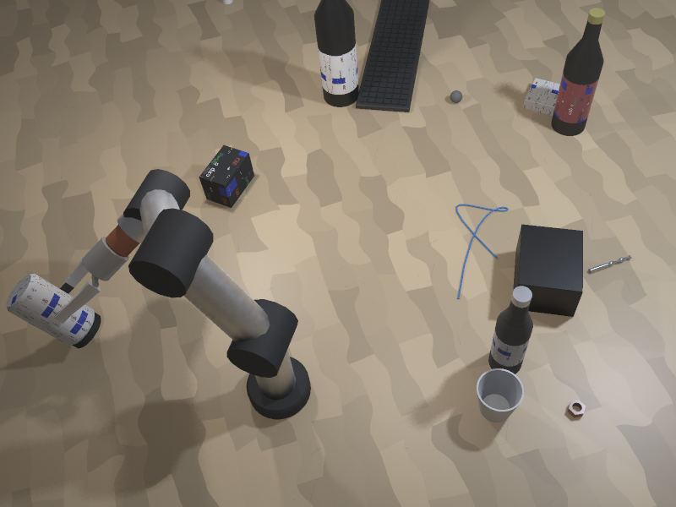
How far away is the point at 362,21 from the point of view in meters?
1.914

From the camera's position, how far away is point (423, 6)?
190.6 centimetres

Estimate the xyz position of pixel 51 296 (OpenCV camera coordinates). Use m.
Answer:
(-0.519, 0.077, 1.283)

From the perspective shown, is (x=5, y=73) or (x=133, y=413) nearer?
(x=133, y=413)

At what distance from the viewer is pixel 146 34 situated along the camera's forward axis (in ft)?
6.404

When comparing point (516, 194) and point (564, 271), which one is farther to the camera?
point (516, 194)

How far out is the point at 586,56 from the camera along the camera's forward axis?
1.449 meters

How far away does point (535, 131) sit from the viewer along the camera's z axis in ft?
5.352

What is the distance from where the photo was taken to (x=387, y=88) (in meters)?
1.728

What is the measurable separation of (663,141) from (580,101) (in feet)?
0.736

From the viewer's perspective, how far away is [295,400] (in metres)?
1.248

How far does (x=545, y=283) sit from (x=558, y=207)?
0.899 feet

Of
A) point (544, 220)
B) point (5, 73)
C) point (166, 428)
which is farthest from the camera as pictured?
point (5, 73)

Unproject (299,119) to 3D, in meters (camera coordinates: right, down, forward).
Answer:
(-0.093, -0.323, 1.711)

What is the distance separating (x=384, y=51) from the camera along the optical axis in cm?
181.0

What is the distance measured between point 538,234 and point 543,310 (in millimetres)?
145

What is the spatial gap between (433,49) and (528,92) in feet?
0.972

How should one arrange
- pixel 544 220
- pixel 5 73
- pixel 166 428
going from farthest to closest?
pixel 5 73 → pixel 544 220 → pixel 166 428

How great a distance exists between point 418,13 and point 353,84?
358mm

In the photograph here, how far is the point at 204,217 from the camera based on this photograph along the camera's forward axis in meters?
1.553

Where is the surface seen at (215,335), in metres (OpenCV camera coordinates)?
(-0.239, 0.160, 1.377)

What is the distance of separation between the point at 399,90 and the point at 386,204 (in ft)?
1.124
